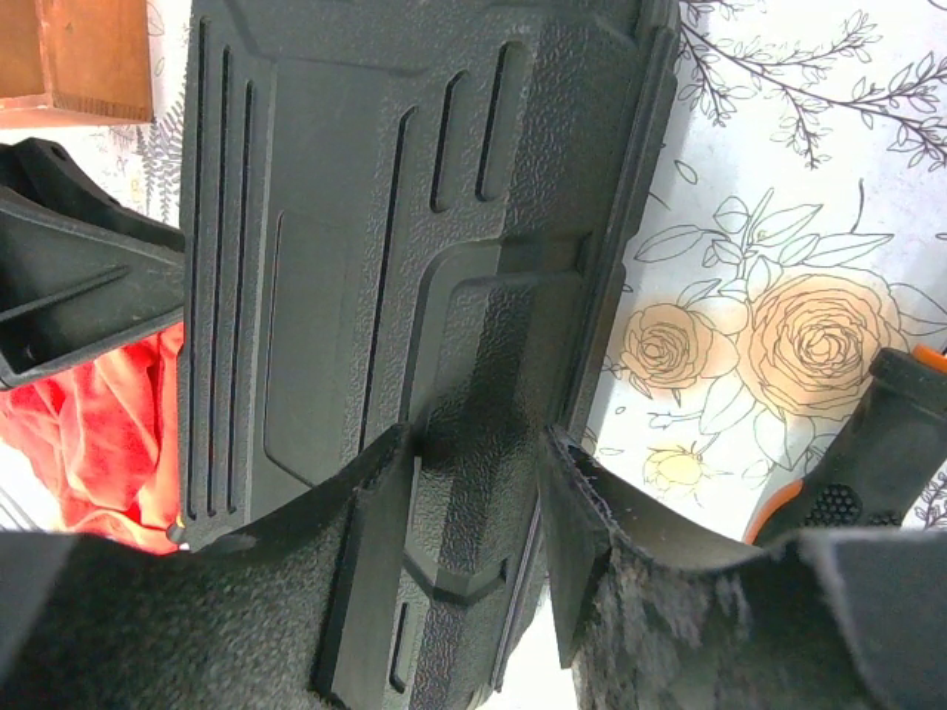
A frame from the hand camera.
Q1. Does pushing the gripper 0.05 m ahead make its fingertips overshoot the red cloth at (x=93, y=428)?
A1. No.

Q2. Tell me: which way should the gripper move sideways to avoid the red cloth at (x=93, y=428), left or right?
A2. right

Q3. Against the screwdriver at (x=890, y=450), is the red cloth at (x=93, y=428) positioned right or left in this shot?
A3. left

Q4. To be at the red cloth at (x=93, y=428), must the screwdriver at (x=890, y=450) go farther from the camera or closer to it?
A4. farther

